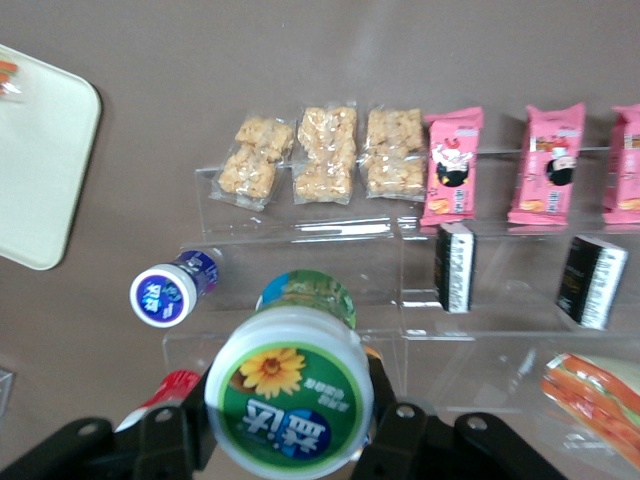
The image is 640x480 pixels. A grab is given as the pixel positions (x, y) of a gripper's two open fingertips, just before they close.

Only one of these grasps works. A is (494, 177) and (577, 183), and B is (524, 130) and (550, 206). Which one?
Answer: A

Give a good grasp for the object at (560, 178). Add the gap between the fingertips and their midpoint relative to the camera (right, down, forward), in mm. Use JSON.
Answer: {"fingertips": [[496, 163], [579, 173]], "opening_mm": 88, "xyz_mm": [232, -78, 416]}

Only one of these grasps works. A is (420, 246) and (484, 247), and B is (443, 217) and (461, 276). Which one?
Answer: A

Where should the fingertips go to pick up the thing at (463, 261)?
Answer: [[424, 263], [479, 264]]

